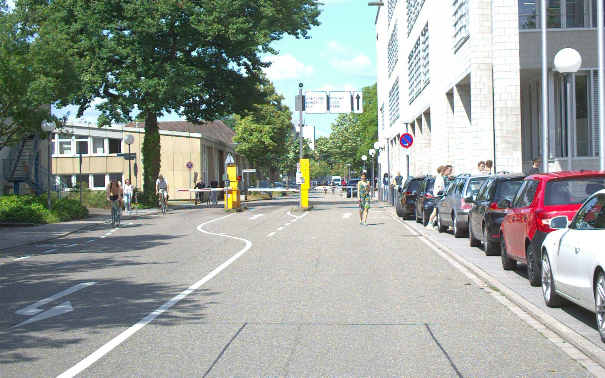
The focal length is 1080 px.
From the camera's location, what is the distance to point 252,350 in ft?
32.2

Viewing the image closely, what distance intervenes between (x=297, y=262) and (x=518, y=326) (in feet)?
28.5

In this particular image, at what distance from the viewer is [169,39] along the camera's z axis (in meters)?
63.5

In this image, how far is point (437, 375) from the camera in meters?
8.62

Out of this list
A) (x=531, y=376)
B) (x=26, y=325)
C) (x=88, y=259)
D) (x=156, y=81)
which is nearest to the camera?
(x=531, y=376)

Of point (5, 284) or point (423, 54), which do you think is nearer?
point (5, 284)

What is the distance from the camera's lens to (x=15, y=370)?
8.86 meters

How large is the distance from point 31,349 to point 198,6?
46394mm

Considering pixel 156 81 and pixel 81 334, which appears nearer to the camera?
pixel 81 334

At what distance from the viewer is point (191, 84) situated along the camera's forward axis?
185 feet

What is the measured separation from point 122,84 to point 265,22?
817cm

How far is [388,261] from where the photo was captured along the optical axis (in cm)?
2006

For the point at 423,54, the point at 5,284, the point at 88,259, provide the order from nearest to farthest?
1. the point at 5,284
2. the point at 88,259
3. the point at 423,54

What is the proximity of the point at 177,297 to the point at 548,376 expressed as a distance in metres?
6.85

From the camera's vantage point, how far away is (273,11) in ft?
181

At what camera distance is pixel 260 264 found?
1947cm

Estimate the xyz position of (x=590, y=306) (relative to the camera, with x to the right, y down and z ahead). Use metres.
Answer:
(2.82, 1.18, 10.53)

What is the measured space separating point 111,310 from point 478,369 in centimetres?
554

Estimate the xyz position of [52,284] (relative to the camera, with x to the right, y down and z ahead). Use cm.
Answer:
(-384, 153, 1674)

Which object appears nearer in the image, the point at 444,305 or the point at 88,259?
the point at 444,305

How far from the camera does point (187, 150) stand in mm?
78871

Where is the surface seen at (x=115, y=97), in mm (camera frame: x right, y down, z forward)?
(-9891, -4643, 57681)

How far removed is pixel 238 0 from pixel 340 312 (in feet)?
140
